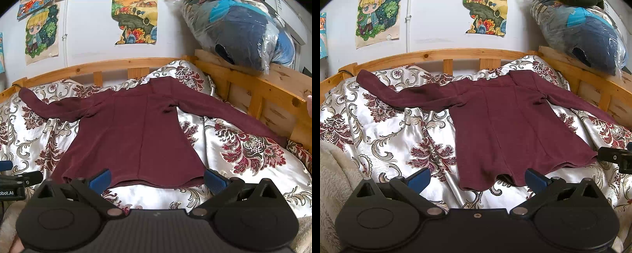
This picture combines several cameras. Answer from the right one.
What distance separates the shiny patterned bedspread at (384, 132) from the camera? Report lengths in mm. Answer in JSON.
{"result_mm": 352}
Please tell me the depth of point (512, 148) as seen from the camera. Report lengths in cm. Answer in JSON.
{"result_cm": 35.0}
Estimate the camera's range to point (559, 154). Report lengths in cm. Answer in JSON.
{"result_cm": 31.9}
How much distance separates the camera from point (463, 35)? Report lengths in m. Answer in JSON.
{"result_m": 0.639}
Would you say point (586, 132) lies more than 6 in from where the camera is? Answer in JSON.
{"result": true}
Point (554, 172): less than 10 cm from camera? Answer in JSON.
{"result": false}
